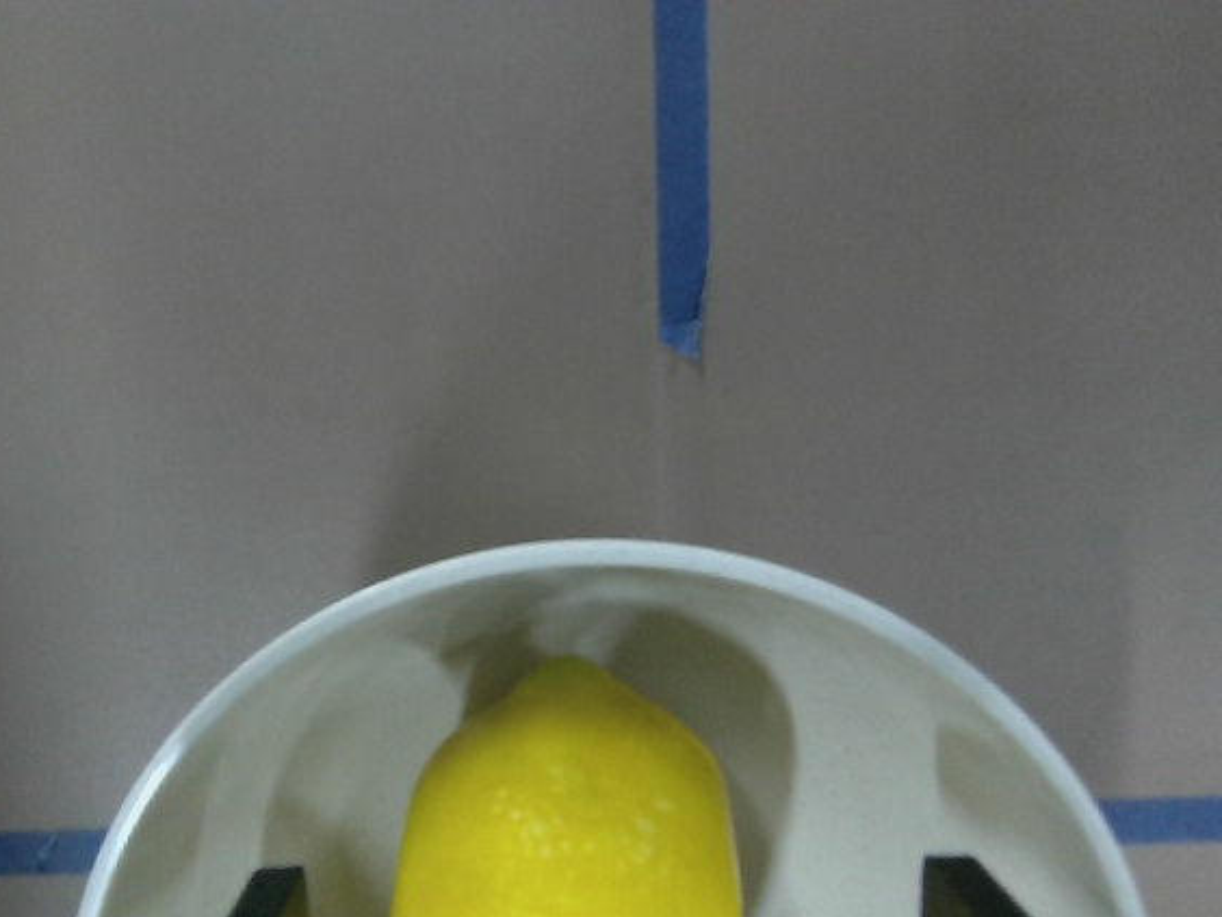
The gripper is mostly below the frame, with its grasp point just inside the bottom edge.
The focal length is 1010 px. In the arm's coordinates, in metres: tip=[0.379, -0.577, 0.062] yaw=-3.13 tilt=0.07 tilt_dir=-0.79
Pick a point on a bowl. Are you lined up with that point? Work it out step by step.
Bowl: at (872, 753)
Going straight down, the gripper lands at: (608, 885)
Error right in the image ≈ 0.054 m
Error up in the image ≈ 0.008 m
Image right, in the arm's axes = (cos(yaw), sin(yaw)) = (cos(-3.13), sin(-3.13)) = (-1.000, -0.012)
Image up, in the arm's axes = (-sin(yaw), cos(yaw)) = (0.012, -1.000)
Move = error right × image right + error up × image up = 0.054 × (-1.000, -0.012) + 0.008 × (0.012, -1.000) = (-0.054, -0.009) m
Target = tip + move = (0.379, -0.577) + (-0.054, -0.009) = (0.325, -0.586) m
Length of the move = √((-0.054)² + (-0.009)²) = 0.055 m
Lined up (within 0.02 m)? 0.055 ≥ 0.02, so no
